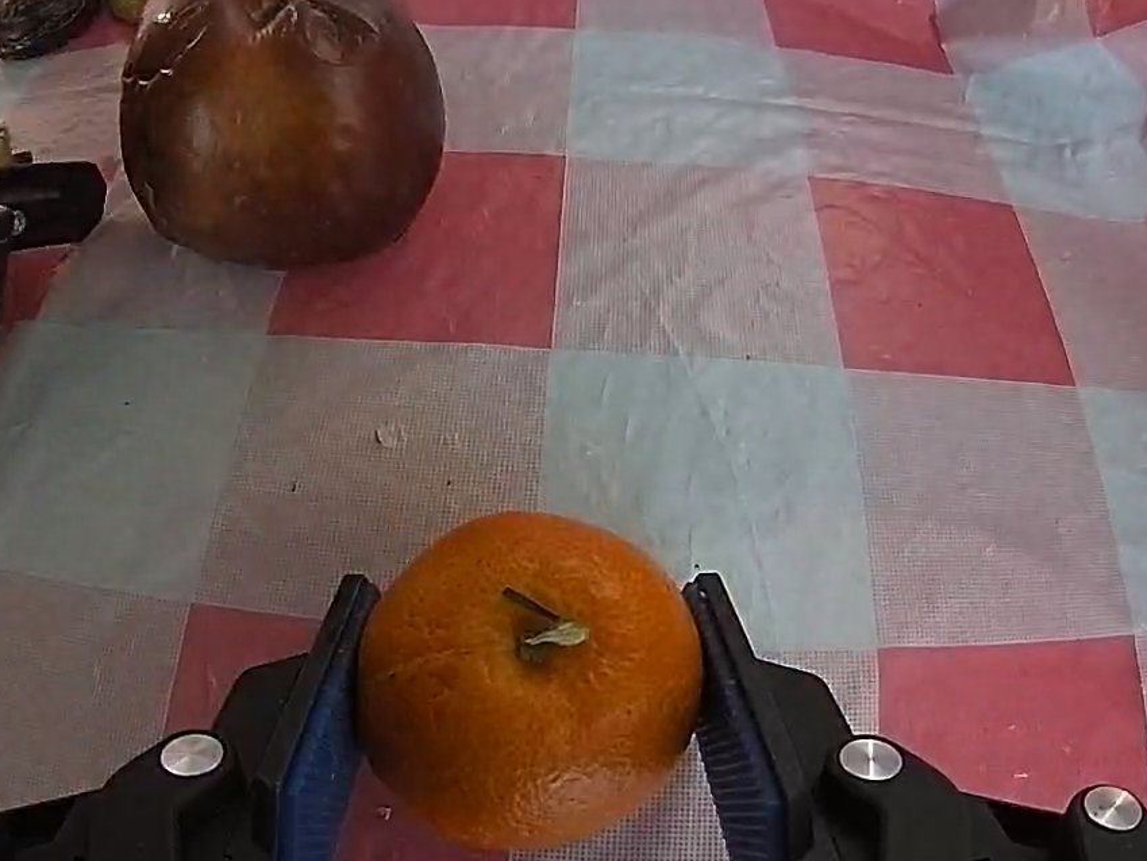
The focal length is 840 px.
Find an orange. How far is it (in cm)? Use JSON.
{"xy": [527, 667], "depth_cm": 8.7}
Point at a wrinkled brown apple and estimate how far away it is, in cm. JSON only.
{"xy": [280, 93], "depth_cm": 12.6}
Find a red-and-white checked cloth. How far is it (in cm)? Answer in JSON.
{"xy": [1023, 191], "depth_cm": 18.3}
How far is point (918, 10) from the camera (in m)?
0.22
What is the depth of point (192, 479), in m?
0.14
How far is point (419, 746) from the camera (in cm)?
8.8
